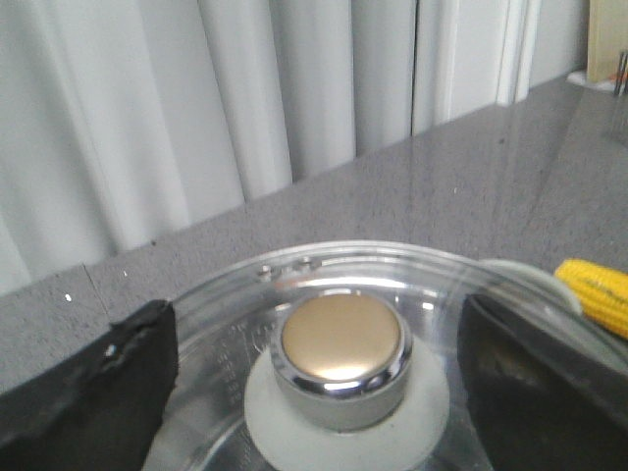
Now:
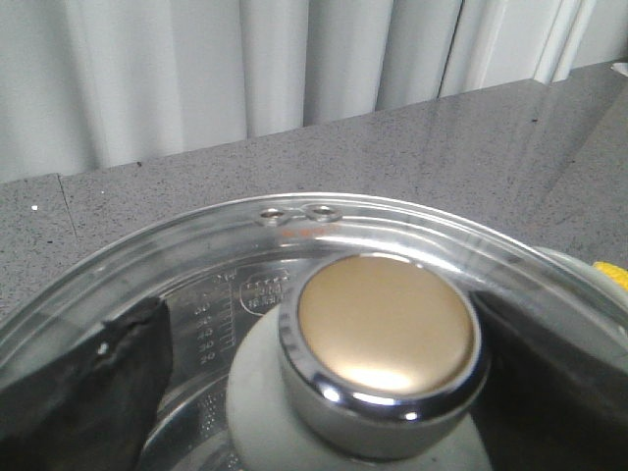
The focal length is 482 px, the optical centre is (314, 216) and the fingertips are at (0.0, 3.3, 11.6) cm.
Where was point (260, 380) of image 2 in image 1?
[267, 394]
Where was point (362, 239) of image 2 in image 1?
[338, 279]
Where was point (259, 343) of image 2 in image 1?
[261, 369]
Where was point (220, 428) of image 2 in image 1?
[257, 461]
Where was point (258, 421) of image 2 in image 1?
[269, 424]
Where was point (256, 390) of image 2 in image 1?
[265, 402]
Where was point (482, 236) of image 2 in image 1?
[427, 259]
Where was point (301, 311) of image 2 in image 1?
[284, 340]
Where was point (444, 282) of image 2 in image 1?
[378, 300]
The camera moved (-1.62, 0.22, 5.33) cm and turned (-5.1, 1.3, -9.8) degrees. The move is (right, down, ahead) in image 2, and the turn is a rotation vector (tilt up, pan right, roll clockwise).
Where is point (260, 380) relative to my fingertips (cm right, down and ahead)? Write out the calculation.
Same point in image 1: (267, 394)
Lens distortion: small
Without the rotation = (267, 394) rotated by (5.1, -1.3, 9.8) degrees = (232, 336)
Shift in y = 336 - 380 = -44 px
Pixels from centre = 336 - 216 = 120 px
Depth = (focal length * move down - pixels from centre * move ahead) / shift = (482 * 0.22 - 120 * 5.33) / (-44) = (106.04 - 639.6) / (-44) = -533.56 / (-44) = 12.1 cm
Right of the camera = (x - centre x) * depth / focal length = (260 - 314) * 12.1 / 482 = -1.4 cm
Down from the camera = (y - centre y) * depth / focal length = (380 - 216) * 12.1 / 482 = 4.1 cm
Offset = (right, down, depth) - fingertips = (-1.4, 4.1, 12.1) - (0.0, 3.3, 11.6) = (-1.4, 0.8, 0.5) cm
Would closing now pinch that exact spot? yes
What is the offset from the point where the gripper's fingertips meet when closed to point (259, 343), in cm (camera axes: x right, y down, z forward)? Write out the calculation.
Same point in image 1: (261, 369)
Lens distortion: small
Without the rotation = (261, 369) rotated by (5.1, -1.3, 9.8) degrees = (230, 312)
Shift in y = 312 - 343 = -31 px
Pixels from centre = 312 - 216 = 96 px
Depth = (focal length * move down - pixels from centre * move ahead) / shift = (482 * 0.22 - 96 * 5.33) / (-31) = (106.04 - 511.68) / (-31) = -405.64 / (-31) = 13.1 cm
Right of the camera = (x - centre x) * depth / focal length = (259 - 314) * 13.1 / 482 = -1.5 cm
Down from the camera = (y - centre y) * depth / focal length = (343 - 216) * 13.1 / 482 = 3.5 cm
Offset = (right, down, depth) - fingertips = (-1.5, 3.5, 13.1) - (0.0, 3.3, 11.6) = (-1.5, 0.2, 1.5) cm
Would closing now pinch that exact spot? maybe
